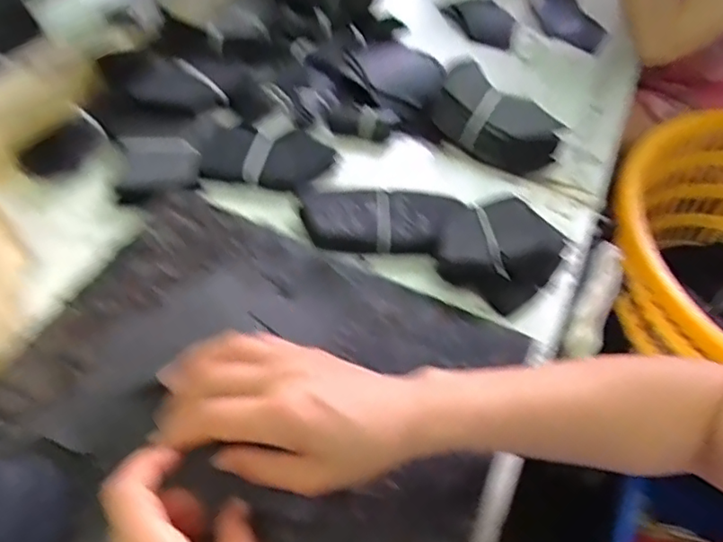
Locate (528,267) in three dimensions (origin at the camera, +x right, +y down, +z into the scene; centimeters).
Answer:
(14.7, -0.3, 50.2)

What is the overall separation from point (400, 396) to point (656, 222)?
735 millimetres

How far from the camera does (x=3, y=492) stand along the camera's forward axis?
333 millimetres

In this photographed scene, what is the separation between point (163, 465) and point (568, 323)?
0.352 metres

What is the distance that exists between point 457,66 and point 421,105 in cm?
7.0

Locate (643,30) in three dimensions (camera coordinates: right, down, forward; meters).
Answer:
(0.387, -0.330, 0.771)

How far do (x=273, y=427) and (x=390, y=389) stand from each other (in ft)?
0.242

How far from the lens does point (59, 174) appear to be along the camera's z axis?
1.862ft

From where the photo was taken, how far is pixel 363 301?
0.492 m

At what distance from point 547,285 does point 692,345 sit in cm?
18.1

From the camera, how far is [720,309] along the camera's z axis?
821mm

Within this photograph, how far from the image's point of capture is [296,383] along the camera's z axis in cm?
33.8

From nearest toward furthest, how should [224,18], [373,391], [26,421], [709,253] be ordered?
[373,391]
[26,421]
[224,18]
[709,253]

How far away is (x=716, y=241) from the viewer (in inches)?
34.41

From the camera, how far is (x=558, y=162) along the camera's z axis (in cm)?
64.4

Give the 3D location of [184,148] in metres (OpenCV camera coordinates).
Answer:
(-0.172, -0.120, 0.584)

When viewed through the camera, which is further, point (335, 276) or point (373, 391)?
point (335, 276)

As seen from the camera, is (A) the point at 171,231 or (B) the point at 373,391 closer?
(B) the point at 373,391

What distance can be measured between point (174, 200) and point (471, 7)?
1.790 ft

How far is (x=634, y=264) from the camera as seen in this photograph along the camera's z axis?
0.601m

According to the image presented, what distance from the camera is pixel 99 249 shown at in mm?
529

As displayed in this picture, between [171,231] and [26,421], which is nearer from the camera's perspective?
[26,421]

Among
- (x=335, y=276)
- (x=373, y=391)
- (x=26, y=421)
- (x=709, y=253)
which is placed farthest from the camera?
(x=709, y=253)
